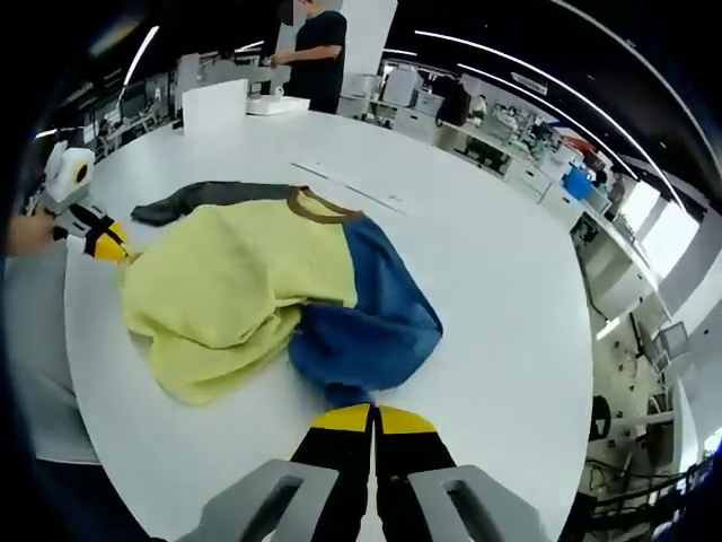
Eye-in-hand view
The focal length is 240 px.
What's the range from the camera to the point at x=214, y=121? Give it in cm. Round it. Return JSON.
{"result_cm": 72}
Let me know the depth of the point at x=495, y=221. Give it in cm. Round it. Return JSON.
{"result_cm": 47}
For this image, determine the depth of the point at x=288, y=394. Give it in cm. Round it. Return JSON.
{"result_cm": 19}
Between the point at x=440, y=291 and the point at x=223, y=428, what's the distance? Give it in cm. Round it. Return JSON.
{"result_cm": 28}
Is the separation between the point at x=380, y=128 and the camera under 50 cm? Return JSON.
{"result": false}
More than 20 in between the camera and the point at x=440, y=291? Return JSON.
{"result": false}
